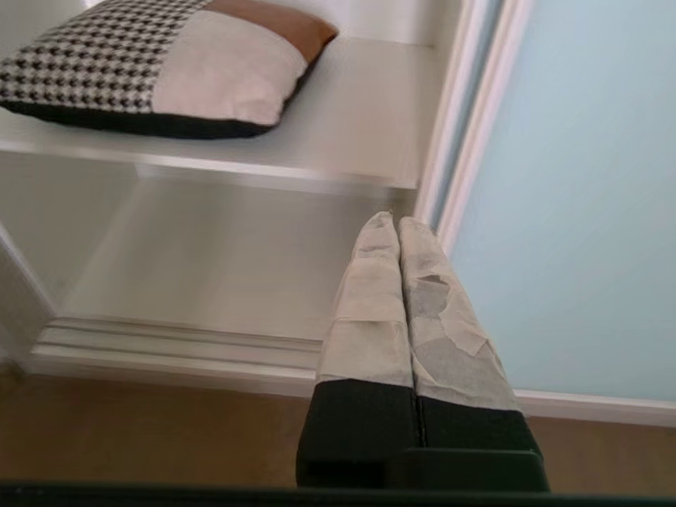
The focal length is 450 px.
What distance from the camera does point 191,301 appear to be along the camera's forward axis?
1073mm

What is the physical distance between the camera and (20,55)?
63.8 centimetres

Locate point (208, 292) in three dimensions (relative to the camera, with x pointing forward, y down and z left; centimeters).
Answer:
(109.3, 9.3, 30.6)

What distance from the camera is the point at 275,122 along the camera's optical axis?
601mm

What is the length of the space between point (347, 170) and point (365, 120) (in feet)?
0.517

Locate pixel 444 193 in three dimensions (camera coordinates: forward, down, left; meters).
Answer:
(0.574, -0.077, -0.136)

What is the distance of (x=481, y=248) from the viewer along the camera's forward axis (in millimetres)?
638

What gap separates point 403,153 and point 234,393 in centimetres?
66.6

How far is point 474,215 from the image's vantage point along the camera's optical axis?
592 millimetres

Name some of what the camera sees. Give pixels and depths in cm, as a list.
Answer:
- cushion [160,66]: 62.1 cm
- frosted door [646,204]: 56.7 cm

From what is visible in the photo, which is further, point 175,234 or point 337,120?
point 175,234

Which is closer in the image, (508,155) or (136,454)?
(508,155)

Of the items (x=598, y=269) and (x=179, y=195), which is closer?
(x=598, y=269)

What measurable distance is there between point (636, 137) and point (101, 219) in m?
1.098

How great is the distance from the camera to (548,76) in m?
0.452

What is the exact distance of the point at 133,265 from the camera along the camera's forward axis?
3.688ft

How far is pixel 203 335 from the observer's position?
3.334 feet

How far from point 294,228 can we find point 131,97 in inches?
26.68
